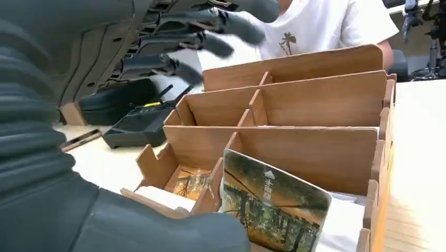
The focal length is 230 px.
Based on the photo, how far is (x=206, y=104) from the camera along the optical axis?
24.9cm

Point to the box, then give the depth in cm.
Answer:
(315, 105), 19.0 cm

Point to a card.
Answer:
(274, 205)

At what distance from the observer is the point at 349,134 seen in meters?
0.141

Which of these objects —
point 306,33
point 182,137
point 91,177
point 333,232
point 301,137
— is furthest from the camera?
point 306,33

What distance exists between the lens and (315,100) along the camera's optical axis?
0.619 feet

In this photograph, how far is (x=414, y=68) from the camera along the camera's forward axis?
2.347 metres

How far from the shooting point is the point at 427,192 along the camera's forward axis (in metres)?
0.206

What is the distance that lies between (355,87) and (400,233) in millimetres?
122

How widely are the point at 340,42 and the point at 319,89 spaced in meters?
0.662

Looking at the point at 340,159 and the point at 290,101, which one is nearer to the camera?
the point at 340,159

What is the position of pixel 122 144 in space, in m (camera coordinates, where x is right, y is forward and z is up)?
(-0.228, 0.522, -0.041)

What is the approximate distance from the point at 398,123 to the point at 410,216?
0.181 metres

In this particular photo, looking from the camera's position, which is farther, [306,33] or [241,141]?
[306,33]

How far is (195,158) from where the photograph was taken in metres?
0.236

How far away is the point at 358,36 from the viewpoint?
2.193 ft

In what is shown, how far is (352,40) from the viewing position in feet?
2.241

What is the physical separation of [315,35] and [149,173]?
72.2 cm

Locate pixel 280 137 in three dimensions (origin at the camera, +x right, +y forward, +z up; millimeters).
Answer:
(42, 166, -8)
